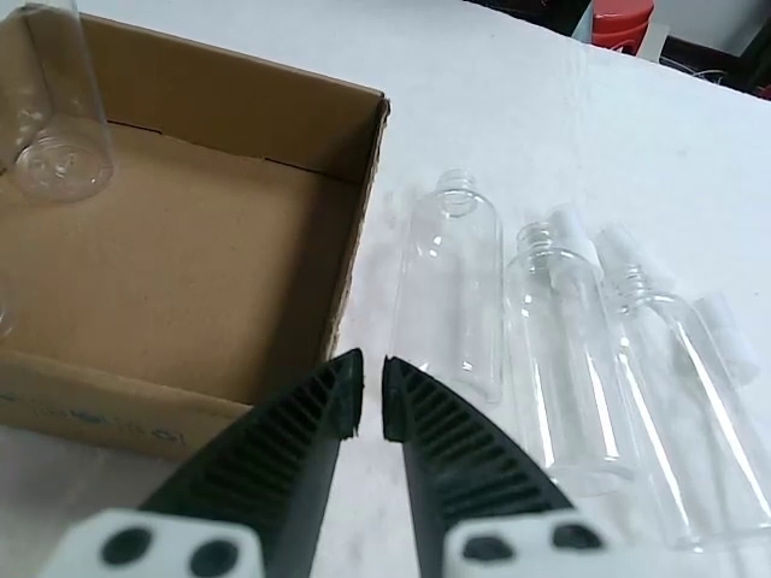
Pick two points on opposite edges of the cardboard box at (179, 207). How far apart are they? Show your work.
Real span: about 15.4 cm
Edges: (125, 447), (215, 49)
Apparent span = sqrt((215 - 125)^2 + (447 - 49)^2) = 408 px
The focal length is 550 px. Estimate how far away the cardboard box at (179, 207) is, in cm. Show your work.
Distance from the camera = focal length * real span / apparent span = 550 * 15.4 / 408 = 20.8 cm
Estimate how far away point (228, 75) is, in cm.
22.8
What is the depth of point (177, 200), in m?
0.242
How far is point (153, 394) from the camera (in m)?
0.142
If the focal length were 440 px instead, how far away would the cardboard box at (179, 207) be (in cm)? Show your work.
Distance from the camera = focal length * real span / apparent span = 440 * 15.4 / 408 = 16.6 cm
